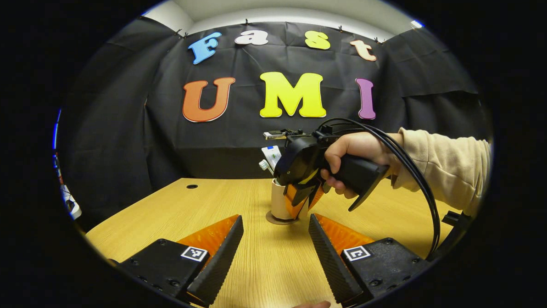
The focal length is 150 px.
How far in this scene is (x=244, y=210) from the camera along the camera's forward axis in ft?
1.225

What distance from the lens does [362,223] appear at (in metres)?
0.270

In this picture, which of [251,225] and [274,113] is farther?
[274,113]

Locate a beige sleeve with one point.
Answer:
[445, 165]

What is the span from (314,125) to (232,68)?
1.900 ft

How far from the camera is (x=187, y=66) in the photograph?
0.615 meters

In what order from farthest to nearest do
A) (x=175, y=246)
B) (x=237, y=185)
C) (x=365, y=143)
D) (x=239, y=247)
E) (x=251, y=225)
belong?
1. (x=237, y=185)
2. (x=251, y=225)
3. (x=239, y=247)
4. (x=365, y=143)
5. (x=175, y=246)

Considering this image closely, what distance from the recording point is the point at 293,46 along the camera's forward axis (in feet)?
2.309

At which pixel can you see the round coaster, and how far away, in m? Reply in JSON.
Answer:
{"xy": [280, 221], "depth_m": 0.316}

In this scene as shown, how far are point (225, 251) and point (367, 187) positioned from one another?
166 mm

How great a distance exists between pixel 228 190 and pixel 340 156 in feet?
1.511

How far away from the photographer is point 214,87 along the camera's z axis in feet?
2.143

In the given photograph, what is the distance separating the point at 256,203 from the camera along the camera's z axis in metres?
0.424

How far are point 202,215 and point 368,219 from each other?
1.425ft

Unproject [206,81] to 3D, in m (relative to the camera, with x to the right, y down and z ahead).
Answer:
(-0.367, -0.450, 0.645)

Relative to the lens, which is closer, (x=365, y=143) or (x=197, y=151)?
(x=365, y=143)

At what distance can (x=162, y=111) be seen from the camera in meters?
0.575

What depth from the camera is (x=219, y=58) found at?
0.649m

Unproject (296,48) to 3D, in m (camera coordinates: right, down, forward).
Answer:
(0.141, -0.774, 0.703)
